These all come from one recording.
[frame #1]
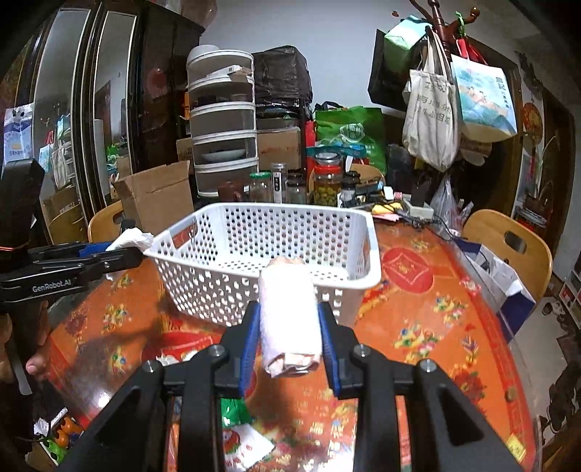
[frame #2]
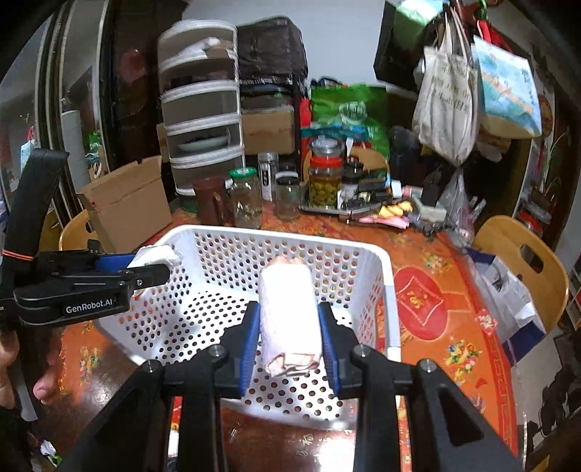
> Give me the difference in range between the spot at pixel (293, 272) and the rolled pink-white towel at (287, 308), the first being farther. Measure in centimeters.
2.1 centimeters
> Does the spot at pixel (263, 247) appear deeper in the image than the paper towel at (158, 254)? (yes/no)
yes
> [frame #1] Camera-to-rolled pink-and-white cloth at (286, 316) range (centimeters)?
10.6 centimeters
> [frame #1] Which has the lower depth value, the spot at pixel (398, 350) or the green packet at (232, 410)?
the green packet at (232, 410)
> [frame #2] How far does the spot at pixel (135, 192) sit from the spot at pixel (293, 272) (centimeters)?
51.5 centimeters
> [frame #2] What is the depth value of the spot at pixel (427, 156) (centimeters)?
84.5 centimeters
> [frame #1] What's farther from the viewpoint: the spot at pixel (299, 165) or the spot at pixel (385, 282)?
the spot at pixel (299, 165)
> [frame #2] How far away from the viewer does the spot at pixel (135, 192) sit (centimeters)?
44.5 centimeters
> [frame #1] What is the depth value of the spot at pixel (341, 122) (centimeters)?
101.3 centimeters
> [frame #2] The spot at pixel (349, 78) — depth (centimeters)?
95.5 centimeters
